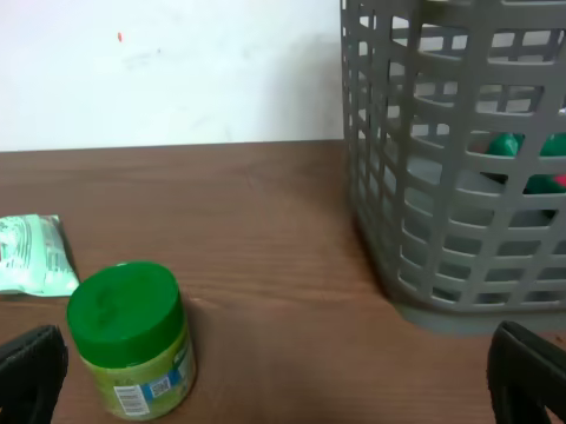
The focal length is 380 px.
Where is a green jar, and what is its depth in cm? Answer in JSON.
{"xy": [124, 313], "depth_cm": 21.9}
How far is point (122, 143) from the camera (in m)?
0.64
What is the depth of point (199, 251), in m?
0.40
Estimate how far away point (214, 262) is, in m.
0.39
